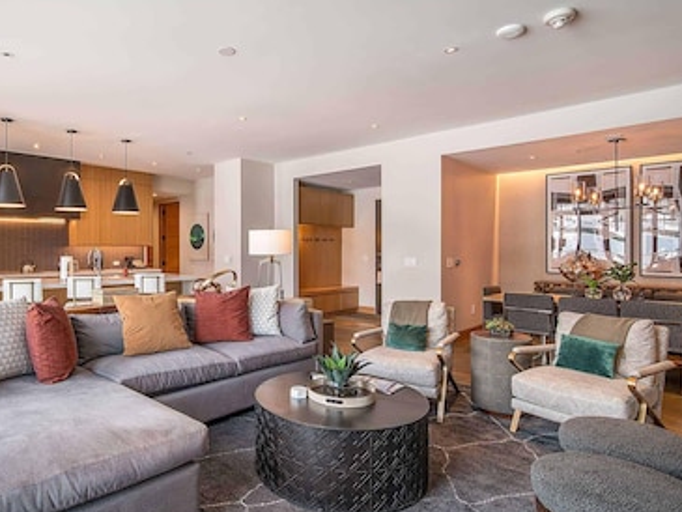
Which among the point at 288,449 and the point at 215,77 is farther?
the point at 215,77

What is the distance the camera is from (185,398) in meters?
3.12

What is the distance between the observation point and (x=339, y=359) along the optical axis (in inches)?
110

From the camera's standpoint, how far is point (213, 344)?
12.4 ft

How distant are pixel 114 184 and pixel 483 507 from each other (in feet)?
25.4

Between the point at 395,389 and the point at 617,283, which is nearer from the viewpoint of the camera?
the point at 395,389

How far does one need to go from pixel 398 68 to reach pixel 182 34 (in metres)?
1.79

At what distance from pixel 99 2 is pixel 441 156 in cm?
462

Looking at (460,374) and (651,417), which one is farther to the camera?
(460,374)

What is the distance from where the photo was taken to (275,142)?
6.51 m

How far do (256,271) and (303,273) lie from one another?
102 centimetres

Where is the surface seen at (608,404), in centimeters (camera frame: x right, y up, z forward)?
(155, -89, 326)

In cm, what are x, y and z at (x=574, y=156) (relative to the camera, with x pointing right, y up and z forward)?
(282, 128, 662)

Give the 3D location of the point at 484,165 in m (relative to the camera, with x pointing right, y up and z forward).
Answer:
(1.94, 1.31, 7.24)

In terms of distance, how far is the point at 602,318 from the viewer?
3.88 m

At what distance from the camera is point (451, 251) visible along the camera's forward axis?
668 cm

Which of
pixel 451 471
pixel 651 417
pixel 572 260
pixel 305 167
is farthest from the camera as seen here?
pixel 305 167

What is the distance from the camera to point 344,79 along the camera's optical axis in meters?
4.17

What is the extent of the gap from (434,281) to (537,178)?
8.87 feet

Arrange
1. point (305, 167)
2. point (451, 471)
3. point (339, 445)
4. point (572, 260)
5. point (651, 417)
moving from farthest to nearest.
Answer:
point (305, 167), point (572, 260), point (651, 417), point (451, 471), point (339, 445)

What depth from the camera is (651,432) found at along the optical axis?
2.38m

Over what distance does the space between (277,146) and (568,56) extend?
12.6ft

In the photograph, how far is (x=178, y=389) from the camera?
3.13 meters
